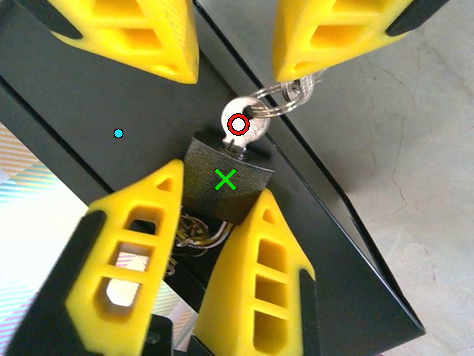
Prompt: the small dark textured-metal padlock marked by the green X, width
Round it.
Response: ~3 centimetres

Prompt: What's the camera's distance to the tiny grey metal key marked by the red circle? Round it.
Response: ~10 centimetres

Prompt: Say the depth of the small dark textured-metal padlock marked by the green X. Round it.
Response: ~11 centimetres

